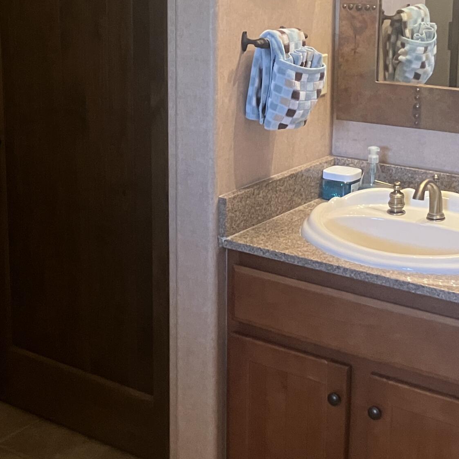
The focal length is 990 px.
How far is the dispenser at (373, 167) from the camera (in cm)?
273.5
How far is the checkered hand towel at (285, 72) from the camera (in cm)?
245.6
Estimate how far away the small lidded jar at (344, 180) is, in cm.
280.4
